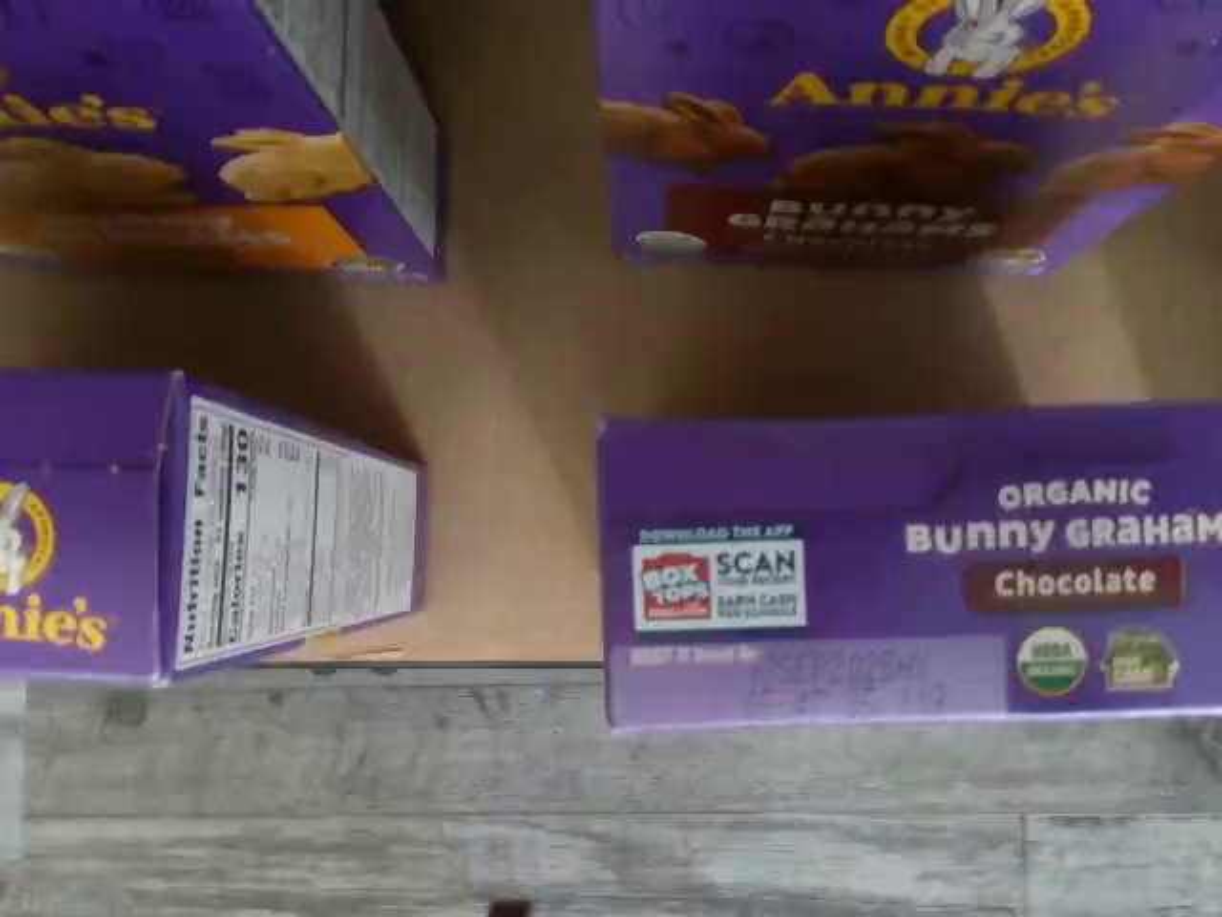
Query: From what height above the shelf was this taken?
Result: Around 0.368m
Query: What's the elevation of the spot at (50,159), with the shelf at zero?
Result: Around 0.112m
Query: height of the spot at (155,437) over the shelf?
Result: Around 0.200m
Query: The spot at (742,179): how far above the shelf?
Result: Around 0.087m
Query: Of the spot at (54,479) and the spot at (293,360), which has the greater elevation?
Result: The spot at (54,479)
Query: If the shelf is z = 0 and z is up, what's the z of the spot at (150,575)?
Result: Around 0.200m
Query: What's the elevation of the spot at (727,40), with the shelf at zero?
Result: Around 0.160m
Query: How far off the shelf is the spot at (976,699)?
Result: Around 0.202m
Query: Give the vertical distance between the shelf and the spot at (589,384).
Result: Around 0.000m
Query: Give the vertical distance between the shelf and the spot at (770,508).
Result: Around 0.202m
